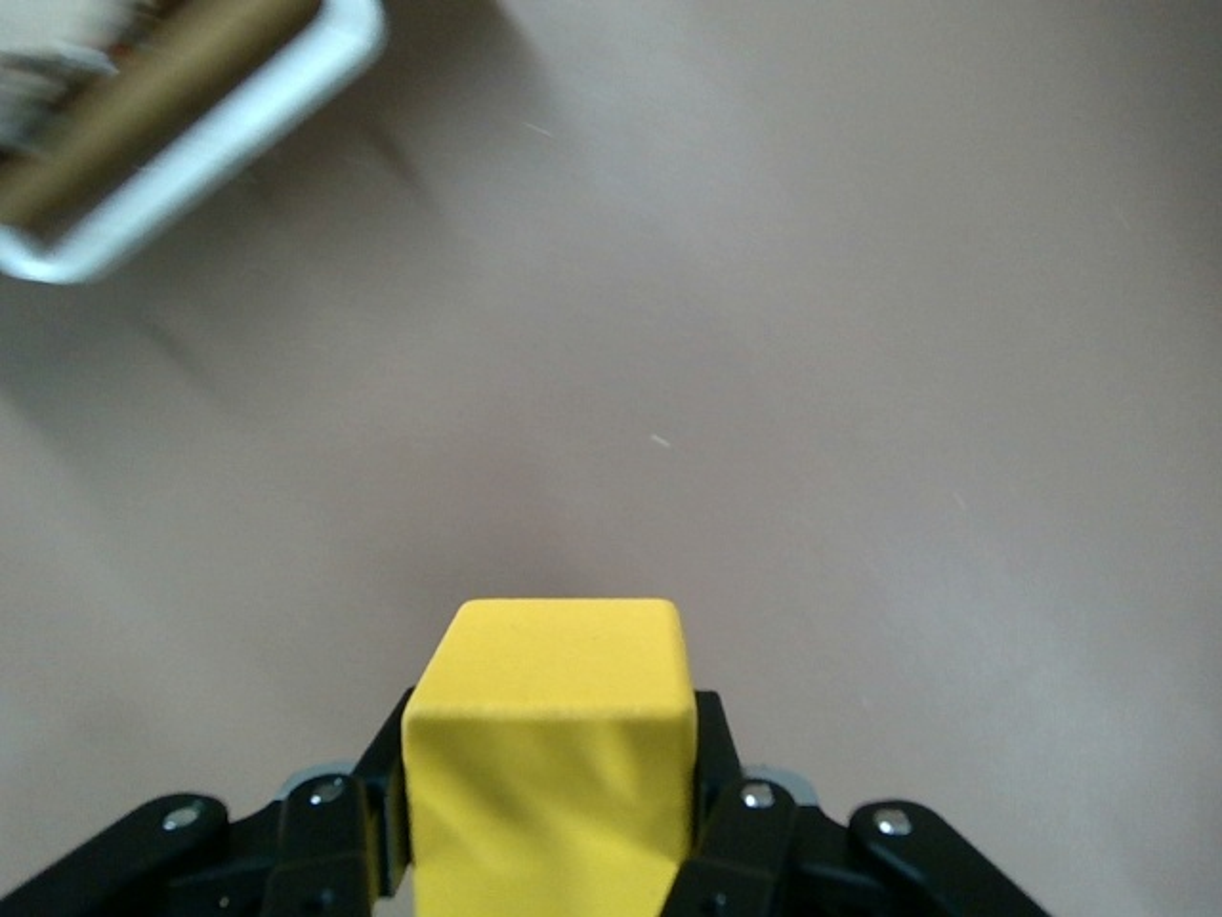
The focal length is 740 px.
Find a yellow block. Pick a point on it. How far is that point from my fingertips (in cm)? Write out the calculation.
Where the fingertips would meet: pixel (567, 730), depth: about 16.4 cm
Yellow block: pixel (548, 717), depth: about 12.3 cm
Forward = object depth - fingertip depth = 12.3 - 16.4 = -4.1 cm
Right of the fingertips: about 0.0 cm
Down from the fingertips: about -1.7 cm
Distance = sqrt(forward^2 + right^2 + down^2) = sqrt((-4.1)^2 + 0.0^2 + (-1.7)^2) = 4.4 cm
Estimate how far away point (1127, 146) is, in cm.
42.1
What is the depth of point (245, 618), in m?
0.452
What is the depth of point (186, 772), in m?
0.471
